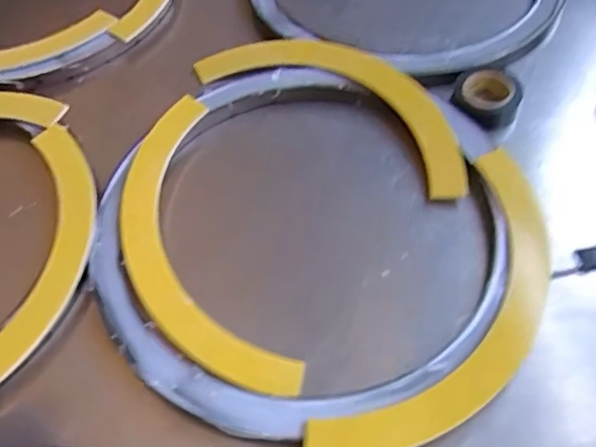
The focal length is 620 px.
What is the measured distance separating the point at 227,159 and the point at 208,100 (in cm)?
5.9

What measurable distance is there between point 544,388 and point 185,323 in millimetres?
251

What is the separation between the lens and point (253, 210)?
0.532 metres

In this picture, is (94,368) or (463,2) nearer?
(94,368)

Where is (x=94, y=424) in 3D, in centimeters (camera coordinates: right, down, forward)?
(-13.7, 13.6, 41.8)

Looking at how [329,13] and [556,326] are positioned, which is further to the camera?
[329,13]

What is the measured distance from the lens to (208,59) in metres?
0.605

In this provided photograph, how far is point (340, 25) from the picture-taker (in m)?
0.631

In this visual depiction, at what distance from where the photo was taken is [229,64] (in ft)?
1.966

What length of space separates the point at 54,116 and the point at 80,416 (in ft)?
0.910

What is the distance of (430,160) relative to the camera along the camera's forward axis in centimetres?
52.4

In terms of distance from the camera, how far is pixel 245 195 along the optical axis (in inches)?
21.34

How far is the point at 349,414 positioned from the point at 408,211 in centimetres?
18.6

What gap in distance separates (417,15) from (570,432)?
428mm

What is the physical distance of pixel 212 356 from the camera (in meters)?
0.430

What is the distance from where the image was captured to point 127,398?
42.4cm

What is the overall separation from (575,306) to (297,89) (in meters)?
0.304

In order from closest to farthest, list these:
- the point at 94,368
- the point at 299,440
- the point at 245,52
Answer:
the point at 299,440 < the point at 94,368 < the point at 245,52

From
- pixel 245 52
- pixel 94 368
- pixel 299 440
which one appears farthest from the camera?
pixel 245 52

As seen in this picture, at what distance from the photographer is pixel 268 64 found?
1.956 ft

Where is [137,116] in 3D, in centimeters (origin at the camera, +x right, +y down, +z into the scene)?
(-16.0, -10.7, 62.0)

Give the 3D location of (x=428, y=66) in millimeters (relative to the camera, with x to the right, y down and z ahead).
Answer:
(124, -148, 586)

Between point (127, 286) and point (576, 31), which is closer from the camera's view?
point (127, 286)
